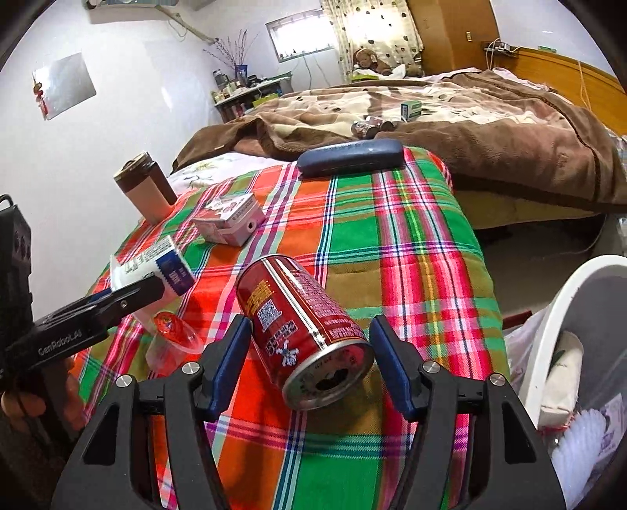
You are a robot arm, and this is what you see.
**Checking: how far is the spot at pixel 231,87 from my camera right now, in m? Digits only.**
1.920

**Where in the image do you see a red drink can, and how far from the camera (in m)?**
302,321, 0.103 m

